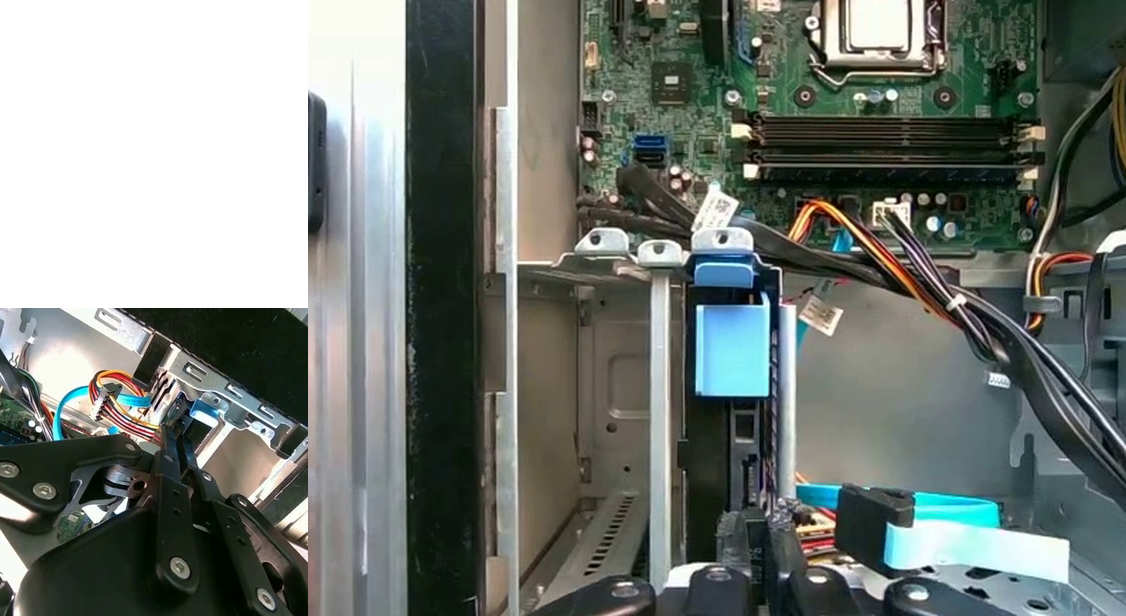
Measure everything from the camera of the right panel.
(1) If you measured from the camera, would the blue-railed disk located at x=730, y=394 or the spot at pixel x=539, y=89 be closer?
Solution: The blue-railed disk located at x=730, y=394
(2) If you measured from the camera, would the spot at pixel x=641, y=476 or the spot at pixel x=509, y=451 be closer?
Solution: The spot at pixel x=509, y=451
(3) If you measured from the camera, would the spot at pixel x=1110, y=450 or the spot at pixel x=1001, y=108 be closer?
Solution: The spot at pixel x=1110, y=450
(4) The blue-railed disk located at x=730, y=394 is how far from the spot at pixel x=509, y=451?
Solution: Roughly 2.4 inches
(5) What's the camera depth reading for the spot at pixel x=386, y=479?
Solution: Roughly 12.6 inches
